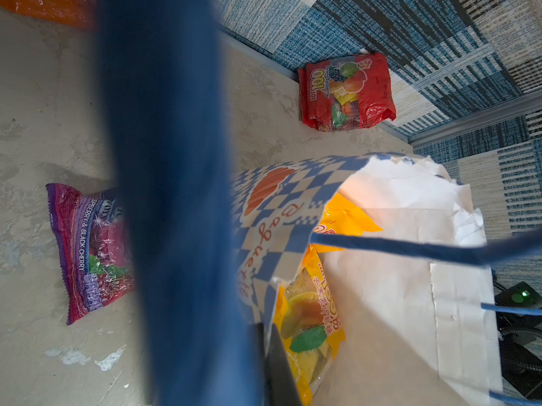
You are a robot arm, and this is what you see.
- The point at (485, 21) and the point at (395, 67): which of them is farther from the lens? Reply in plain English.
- The point at (395, 67) sits farther back.
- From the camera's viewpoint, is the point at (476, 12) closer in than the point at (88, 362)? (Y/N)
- N
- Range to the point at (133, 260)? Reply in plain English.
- 260 mm.
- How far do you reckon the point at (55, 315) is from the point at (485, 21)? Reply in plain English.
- Looks like 750 mm.
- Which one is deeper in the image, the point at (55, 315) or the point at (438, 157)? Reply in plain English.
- The point at (438, 157) is further away.
